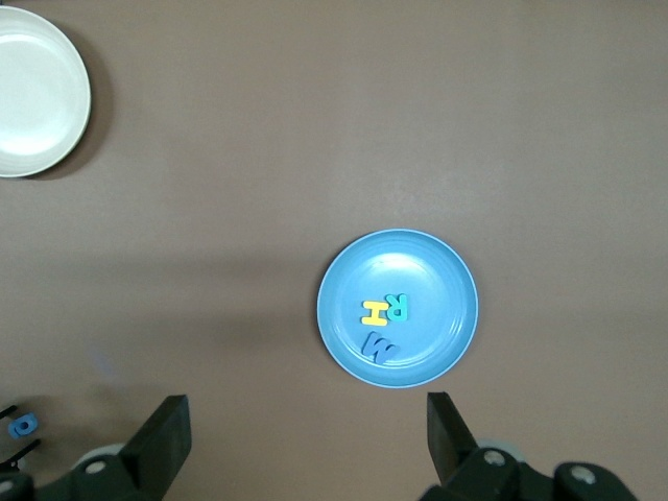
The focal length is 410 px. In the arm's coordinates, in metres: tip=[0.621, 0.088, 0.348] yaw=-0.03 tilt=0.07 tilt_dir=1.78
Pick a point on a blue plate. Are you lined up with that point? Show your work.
Blue plate: at (398, 296)
Spot straight below the gripper: (329, 287)
Error right in the image ~ 0.086 m
Error up in the image ~ -0.015 m
Image right, in the arm's axes = (cos(yaw), sin(yaw)) = (cos(-0.03), sin(-0.03)) = (1.000, -0.030)
Image up, in the arm's axes = (-sin(yaw), cos(yaw)) = (0.030, 1.000)
Move = error right * image right + error up * image up = 0.086 * (1.000, -0.030) + (-0.015) * (0.030, 1.000) = (0.086, -0.018) m
Goal = tip + move = (0.621, 0.088) + (0.086, -0.018) = (0.707, 0.070) m
Distance to move = sqrt(0.086**2 + (-0.018)**2) = 0.088 m
Lined up (within 0.02 m)? 0.088 >= 0.02, so no
